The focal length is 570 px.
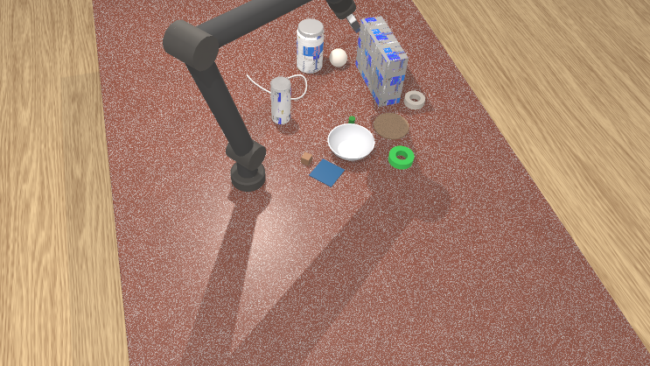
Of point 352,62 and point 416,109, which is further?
point 352,62

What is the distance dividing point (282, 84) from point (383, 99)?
1.025ft

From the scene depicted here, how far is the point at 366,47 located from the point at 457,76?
313 mm

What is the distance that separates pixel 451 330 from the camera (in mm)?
1228

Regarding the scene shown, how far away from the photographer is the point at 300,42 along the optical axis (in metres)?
1.636

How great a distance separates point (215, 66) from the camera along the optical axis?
1.065m

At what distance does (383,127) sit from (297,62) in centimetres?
34.0

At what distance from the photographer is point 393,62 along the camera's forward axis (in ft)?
4.999

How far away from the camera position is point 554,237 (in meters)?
1.392

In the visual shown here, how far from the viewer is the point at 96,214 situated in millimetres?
2138

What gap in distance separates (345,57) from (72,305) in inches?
48.12

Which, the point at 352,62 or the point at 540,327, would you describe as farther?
the point at 352,62

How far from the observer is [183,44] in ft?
3.201

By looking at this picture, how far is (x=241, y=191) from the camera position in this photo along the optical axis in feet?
4.693

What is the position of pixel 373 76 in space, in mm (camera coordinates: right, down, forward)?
(138, -305, 1633)

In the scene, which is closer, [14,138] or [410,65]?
[410,65]

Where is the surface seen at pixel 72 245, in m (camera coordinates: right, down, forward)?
(-0.915, 0.226, 2.051)
